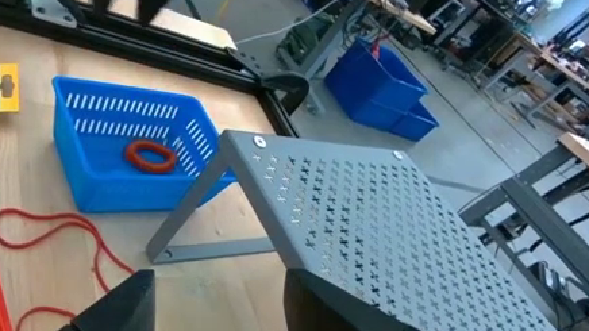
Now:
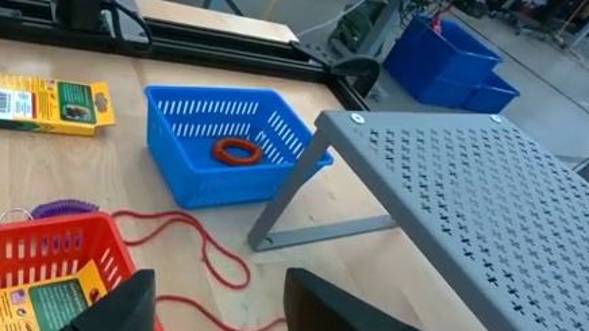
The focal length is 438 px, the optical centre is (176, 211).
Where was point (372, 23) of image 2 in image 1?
[318, 39]
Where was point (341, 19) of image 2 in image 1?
[290, 30]
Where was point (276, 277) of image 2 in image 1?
[171, 293]
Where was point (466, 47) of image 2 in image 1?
[399, 76]
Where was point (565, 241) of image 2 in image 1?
[437, 285]
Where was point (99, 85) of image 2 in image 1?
[8, 67]
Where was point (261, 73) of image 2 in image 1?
[191, 76]
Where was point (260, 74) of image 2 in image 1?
[190, 77]
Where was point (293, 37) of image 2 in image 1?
[231, 43]
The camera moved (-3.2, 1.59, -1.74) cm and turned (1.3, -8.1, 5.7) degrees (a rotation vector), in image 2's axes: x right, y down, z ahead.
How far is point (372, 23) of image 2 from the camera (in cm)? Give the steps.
In image 1: (318, 39)
Lens distortion: small
Without the rotation = (318, 39) rotated by (-1.3, 8.1, -5.7) degrees = (370, 24)
Disparity in x = 370 - 372 = -2 px, too small to triangulate
Estimated depth ≈ 284.0 cm
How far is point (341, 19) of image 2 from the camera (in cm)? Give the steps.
In image 1: (290, 30)
Lens distortion: small
Without the rotation = (290, 30) rotated by (-1.3, 8.1, -5.7) degrees = (338, 20)
Disparity in x = 338 - 341 = -3 px, too small to triangulate
Estimated depth ≈ 303.8 cm
